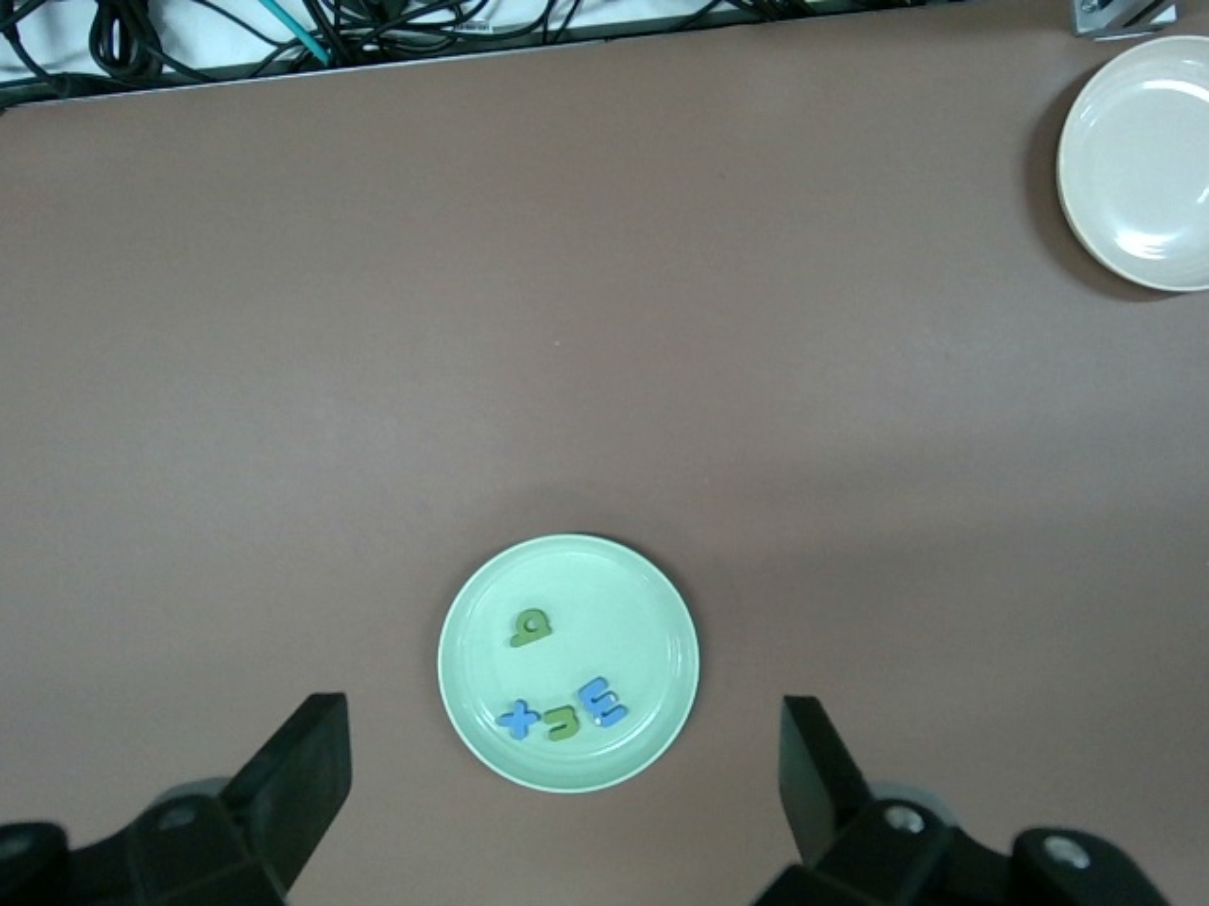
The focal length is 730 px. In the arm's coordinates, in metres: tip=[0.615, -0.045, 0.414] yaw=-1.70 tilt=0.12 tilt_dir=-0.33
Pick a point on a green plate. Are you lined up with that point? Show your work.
Green plate: at (624, 604)
Where the gripper would land: (586, 556)
Offset right in the picture ≈ 0.029 m
Offset up in the picture ≈ -0.040 m
Picture right, in the arm's axes = (cos(yaw), sin(yaw)) = (cos(-1.70), sin(-1.70)) = (-0.129, -0.992)
Picture up, in the arm's axes = (-sin(yaw), cos(yaw)) = (0.992, -0.129)
Move = offset right × picture right + offset up × picture up = 0.029 × (-0.129, -0.992) + (-0.040) × (0.992, -0.129) = (-0.043, -0.024) m
Target = tip + move = (0.615, -0.045) + (-0.043, -0.024) = (0.572, -0.069) m
Length of the move = √((-0.043)² + (-0.024)²) = 0.049 m
Lined up (within 0.02 m)? 0.049 ≥ 0.02, so no
